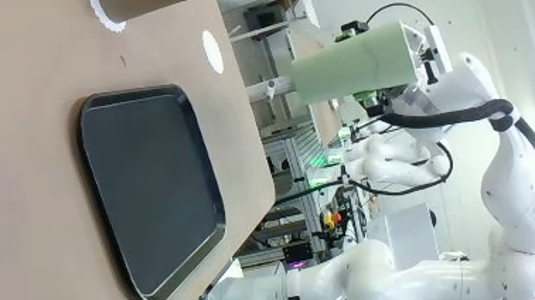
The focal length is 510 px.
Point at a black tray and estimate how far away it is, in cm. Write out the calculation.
Pixel: (156, 187)
Edges: (124, 93), (186, 278)
Apparent span = sqrt((186 - 124)^2 + (278 - 93)^2) = 195 px
Real span: about 26.0 cm
Depth = focal length * real span / apparent span = 510 * 26.0 / 195 = 68.0 cm
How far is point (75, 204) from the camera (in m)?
0.52
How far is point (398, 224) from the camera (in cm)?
262.7
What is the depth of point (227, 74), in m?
1.10
